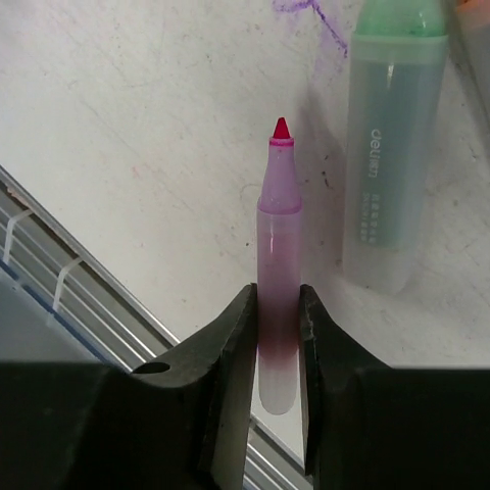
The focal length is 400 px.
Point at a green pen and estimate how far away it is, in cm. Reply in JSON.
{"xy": [399, 43], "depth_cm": 9.3}
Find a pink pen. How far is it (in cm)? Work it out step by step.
Pixel: (279, 204)
Edges: (257, 265), (300, 265)
Span in pixels = 300 - 257 = 43 px
Actual span ~ 1.3 cm
Depth = focal length * actual span / span in pixels = 400 * 1.3 / 43 = 12.1 cm
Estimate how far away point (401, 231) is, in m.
0.12
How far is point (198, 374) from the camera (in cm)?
7.1
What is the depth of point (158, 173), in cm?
17.3
